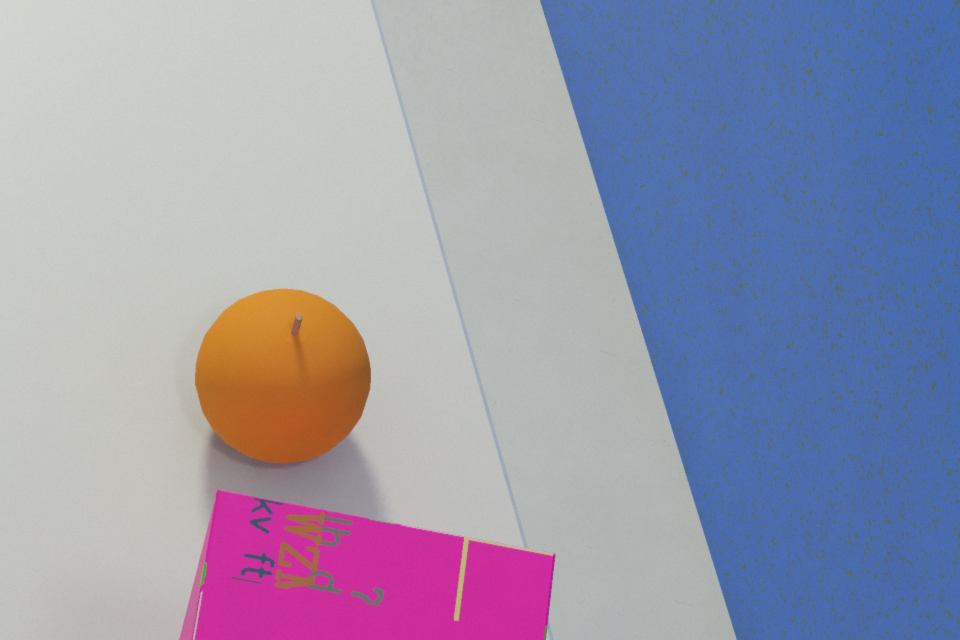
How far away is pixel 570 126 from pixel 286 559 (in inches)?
43.59

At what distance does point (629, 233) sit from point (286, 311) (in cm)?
85.7

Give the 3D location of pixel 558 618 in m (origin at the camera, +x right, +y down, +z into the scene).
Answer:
(0.041, 0.157, 2.038)

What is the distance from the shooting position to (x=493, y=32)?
7.348ft

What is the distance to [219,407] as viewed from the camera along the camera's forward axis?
130.4cm

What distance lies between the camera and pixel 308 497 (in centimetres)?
133.2

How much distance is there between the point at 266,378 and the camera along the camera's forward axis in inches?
50.96

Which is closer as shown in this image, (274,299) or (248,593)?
(248,593)

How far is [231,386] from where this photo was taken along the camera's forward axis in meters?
1.298

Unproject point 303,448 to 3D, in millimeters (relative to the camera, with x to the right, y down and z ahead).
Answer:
(-59, 43, 1308)

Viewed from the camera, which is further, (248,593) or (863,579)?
(863,579)

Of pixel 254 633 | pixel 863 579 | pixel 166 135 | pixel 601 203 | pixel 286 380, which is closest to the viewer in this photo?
pixel 254 633

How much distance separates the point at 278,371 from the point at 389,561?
0.576 feet

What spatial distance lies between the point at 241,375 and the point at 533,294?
0.857m

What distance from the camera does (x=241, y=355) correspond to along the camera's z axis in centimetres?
129.8

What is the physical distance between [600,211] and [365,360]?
0.879 meters

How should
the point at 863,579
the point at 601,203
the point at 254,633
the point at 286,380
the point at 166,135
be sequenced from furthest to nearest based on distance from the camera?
the point at 601,203, the point at 863,579, the point at 166,135, the point at 286,380, the point at 254,633

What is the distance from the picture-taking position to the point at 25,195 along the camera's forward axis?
1377 mm

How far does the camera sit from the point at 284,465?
1337 millimetres

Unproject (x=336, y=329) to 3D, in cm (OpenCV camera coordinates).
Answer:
(-4.8, 0.3, 130.8)

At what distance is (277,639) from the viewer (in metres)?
1.112

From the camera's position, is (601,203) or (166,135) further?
(601,203)
